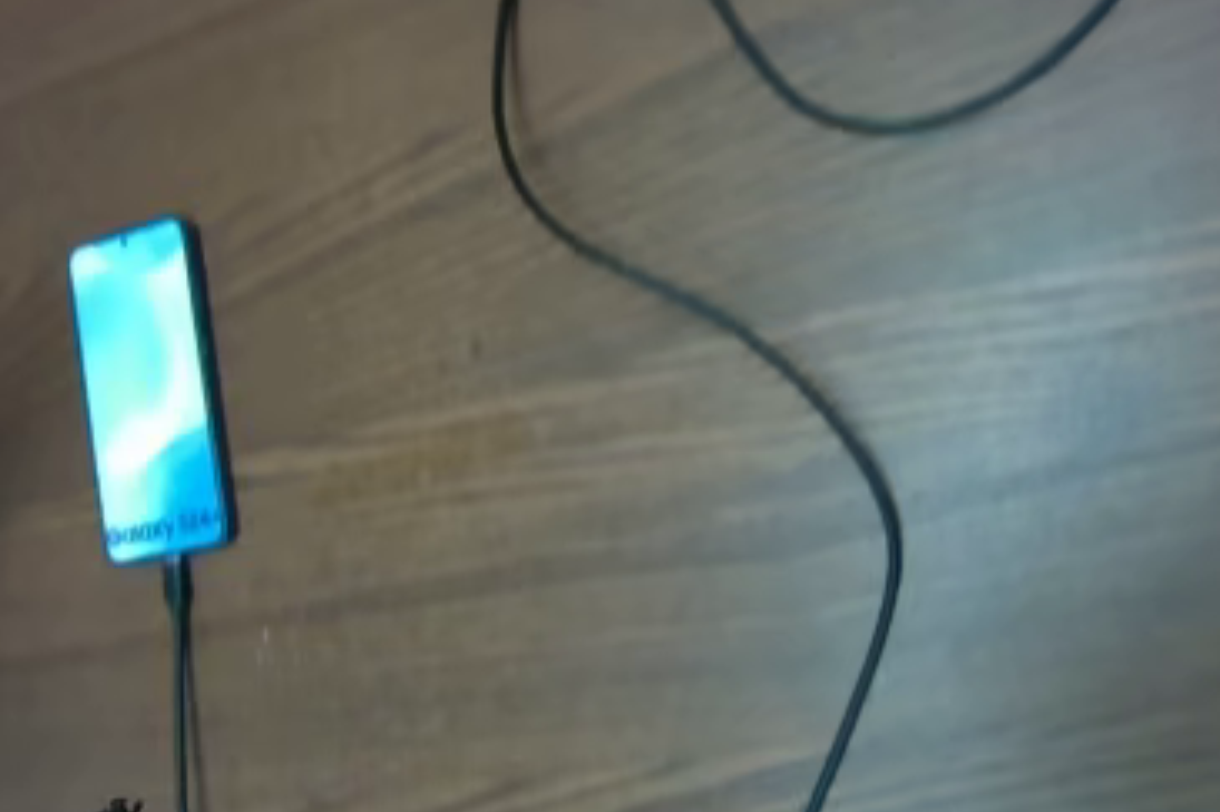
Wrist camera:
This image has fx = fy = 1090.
Length of the phone at pixel (138, 279)?
[A] 0.717 m [B] 0.335 m [C] 0.157 m [D] 1.534 m

C

